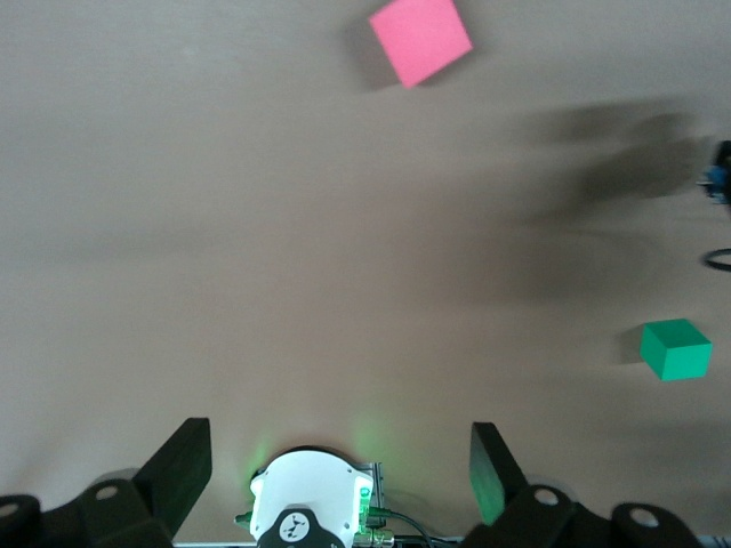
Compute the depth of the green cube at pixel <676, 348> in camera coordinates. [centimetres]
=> about 49.5 centimetres
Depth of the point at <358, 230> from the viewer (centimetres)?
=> about 48.4 centimetres
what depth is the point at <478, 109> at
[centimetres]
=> about 42.1 centimetres
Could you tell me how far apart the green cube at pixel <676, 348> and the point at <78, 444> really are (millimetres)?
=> about 817 millimetres
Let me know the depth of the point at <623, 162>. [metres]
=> about 0.444 metres
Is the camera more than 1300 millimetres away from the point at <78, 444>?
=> no
